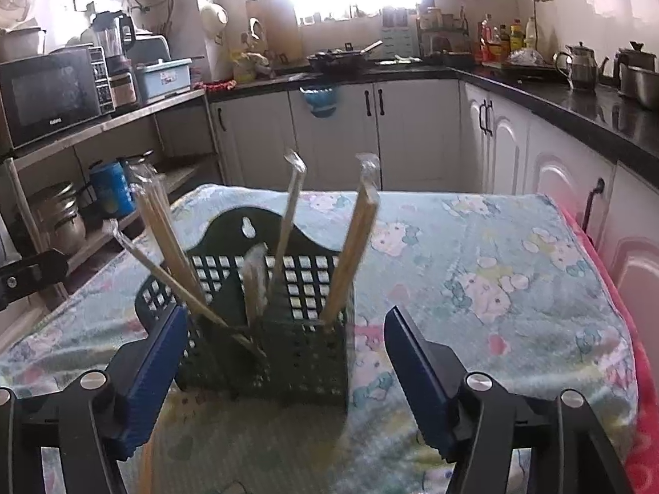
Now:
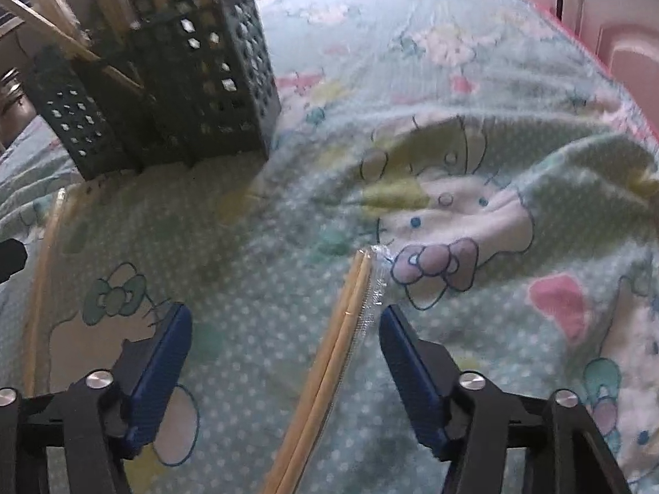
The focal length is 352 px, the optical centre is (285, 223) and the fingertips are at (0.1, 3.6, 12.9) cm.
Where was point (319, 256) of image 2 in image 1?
out of view
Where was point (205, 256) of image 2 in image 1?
[305, 491]
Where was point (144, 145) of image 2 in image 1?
[244, 380]
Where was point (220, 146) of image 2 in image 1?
[311, 398]
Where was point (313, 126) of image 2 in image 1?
[384, 392]
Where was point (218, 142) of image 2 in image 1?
[311, 396]
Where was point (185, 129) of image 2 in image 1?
[286, 384]
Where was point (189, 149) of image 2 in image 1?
[285, 395]
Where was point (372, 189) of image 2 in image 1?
[423, 450]
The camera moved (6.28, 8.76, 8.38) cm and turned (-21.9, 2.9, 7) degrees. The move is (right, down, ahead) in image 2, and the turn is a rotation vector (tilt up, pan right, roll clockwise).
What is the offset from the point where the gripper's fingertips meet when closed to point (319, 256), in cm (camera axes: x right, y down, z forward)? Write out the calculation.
In image 1: out of view, so can't triangulate
Depth by eye ≈ 16.7 cm
Right of the camera = (x − centre x) × depth / focal length = (319 − 285) × 16.7 / 352 = 1.6 cm
Down from the camera = (y − centre y) × depth / focal length = (256 − 223) × 16.7 / 352 = 1.6 cm
From the fingertips = (right, down, depth) − fingertips = (1.6, 1.6, 16.7) − (0.1, 3.6, 12.9) = (1.5, -2.0, 3.8) cm
Between the fingers? no
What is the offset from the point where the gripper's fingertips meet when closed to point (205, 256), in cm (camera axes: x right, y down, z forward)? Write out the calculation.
In image 1: (305, 491)
Lens distortion: too large to triangulate
Depth by eye ≈ 18.3 cm
Right of the camera = (x − centre x) × depth / focal length = (205 − 285) × 18.3 / 352 = -4.2 cm
Down from the camera = (y − centre y) × depth / focal length = (256 − 223) × 18.3 / 352 = 1.7 cm
From the fingertips = (right, down, depth) − fingertips = (-4.2, 1.7, 18.3) − (0.1, 3.6, 12.9) = (-4.3, -1.9, 5.4) cm
Between the fingers? no
